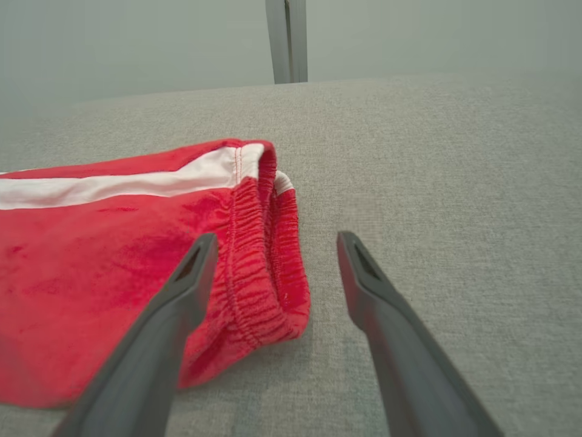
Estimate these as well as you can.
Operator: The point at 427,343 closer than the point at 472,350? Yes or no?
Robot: Yes.
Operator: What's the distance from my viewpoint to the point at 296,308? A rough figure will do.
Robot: 6 in.
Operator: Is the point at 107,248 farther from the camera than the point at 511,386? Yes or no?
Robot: Yes.
